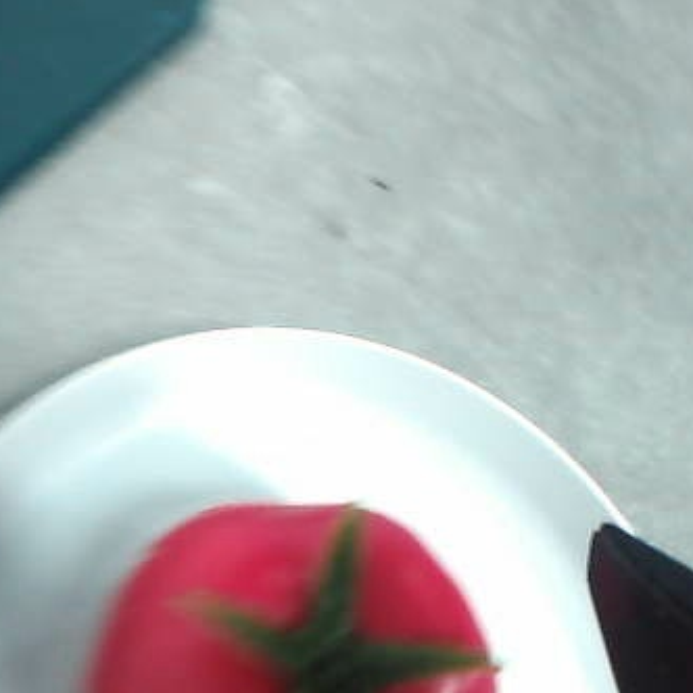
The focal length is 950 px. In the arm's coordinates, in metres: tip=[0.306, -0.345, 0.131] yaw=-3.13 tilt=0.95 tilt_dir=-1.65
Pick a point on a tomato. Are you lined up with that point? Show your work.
Tomato: pixel (297, 683)
Going straight down, the gripper lands at: (246, 641)
Offset right in the picture ≈ 0.009 m
Offset up in the picture ≈ -0.006 m
Picture right, in the arm's axes = (cos(yaw), sin(yaw)) = (cos(-3.13), sin(-3.13)) = (-1.000, -0.012)
Picture up, in the arm's axes = (-sin(yaw), cos(yaw)) = (0.012, -1.000)
Move = offset right × picture right + offset up × picture up = 0.009 × (-1.000, -0.012) + (-0.006) × (0.012, -1.000) = (-0.009, 0.006) m
New position = tip + move = (0.306, -0.345) + (-0.009, 0.006) = (0.297, -0.339) m
Distance to move = √((-0.009)² + 0.006²) = 0.011 m
Lined up (within 0.02 m)? 0.011 < 0.02, so yes
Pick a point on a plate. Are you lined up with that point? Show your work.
Plate: pixel (65, 472)
Going straight down, the gripper lands at: (246, 641)
Offset right in the picture ≈ -0.038 m
Offset up in the picture ≈ 0.053 m
Picture right, in the arm's axes = (cos(yaw), sin(yaw)) = (cos(-3.13), sin(-3.13)) = (-1.000, -0.012)
Picture up, in the arm's axes = (-sin(yaw), cos(yaw)) = (0.012, -1.000)
Move = offset right × picture right + offset up × picture up = -0.038 × (-1.000, -0.012) + 0.053 × (0.012, -1.000) = (0.039, -0.053) m
New position = tip + move = (0.306, -0.345) + (0.039, -0.053) = (0.345, -0.398) m
Distance to move = √(0.039² + (-0.053)²) = 0.066 m
Lined up (within 0.02 m)? 0.066 ≥ 0.02, so no
